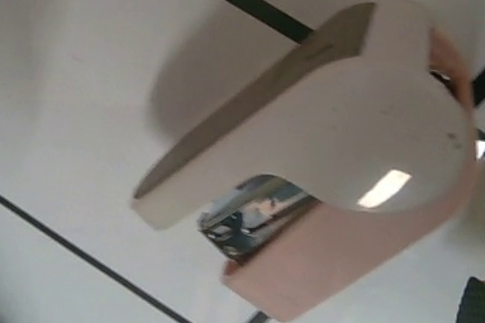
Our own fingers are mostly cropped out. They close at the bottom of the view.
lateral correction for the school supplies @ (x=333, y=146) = 1.6 cm right
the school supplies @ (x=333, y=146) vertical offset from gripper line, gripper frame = 3.7 cm up
